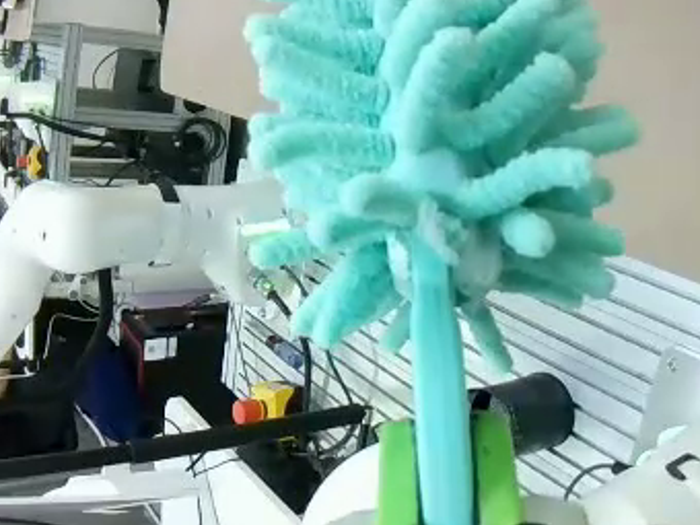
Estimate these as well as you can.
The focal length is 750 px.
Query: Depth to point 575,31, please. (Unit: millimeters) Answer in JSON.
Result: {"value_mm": 141}
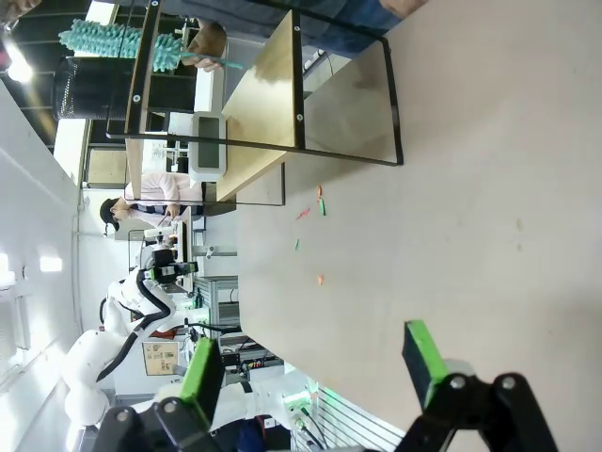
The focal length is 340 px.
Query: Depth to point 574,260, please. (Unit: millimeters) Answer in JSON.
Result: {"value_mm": 253}
